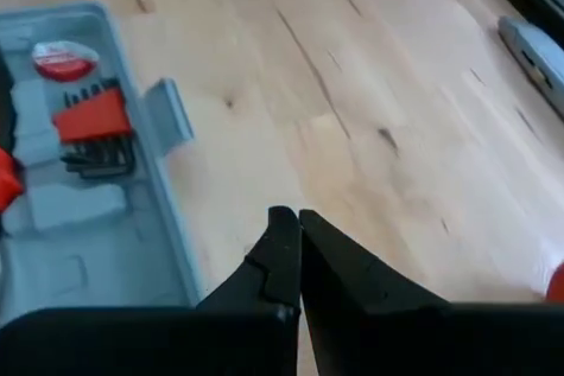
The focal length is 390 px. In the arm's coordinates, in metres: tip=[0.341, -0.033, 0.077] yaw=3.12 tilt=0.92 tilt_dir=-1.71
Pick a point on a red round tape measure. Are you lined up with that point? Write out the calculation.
Red round tape measure: pixel (65, 61)
Spot straight below the gripper: (257, 299)
Offset right in the image ≈ -0.117 m
Offset up in the image ≈ 0.125 m
Image right, in the arm's axes = (cos(yaw), sin(yaw)) = (cos(3.12), sin(3.12)) = (-1.000, 0.022)
Image up, in the arm's axes = (-sin(yaw), cos(yaw)) = (-0.022, -1.000)
Move = offset right × image right + offset up × image up = -0.117 × (-1.000, 0.022) + 0.125 × (-0.022, -1.000) = (0.114, -0.128) m
Target = tip + move = (0.341, -0.033) + (0.114, -0.128) = (0.455, -0.161) m
Distance to move = √(0.114² + (-0.128)²) = 0.171 m
Lined up (within 0.02 m)? 0.171 ≥ 0.02, so no
